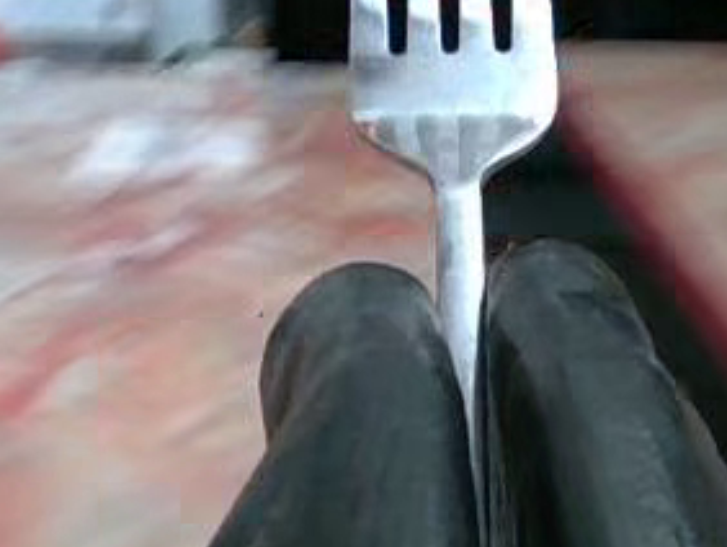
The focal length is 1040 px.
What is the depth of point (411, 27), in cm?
11.5
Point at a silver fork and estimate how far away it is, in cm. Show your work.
Location: (460, 112)
Endpoints: (357, 122), (550, 122)
Size in pixels = 550 - 357 = 193 px
True size: about 2.1 cm
Depth = focal length * true size / size in pixels = 1040 * 2.1 / 193 = 11.3 cm
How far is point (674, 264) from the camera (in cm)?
52.3
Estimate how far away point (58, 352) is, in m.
0.43
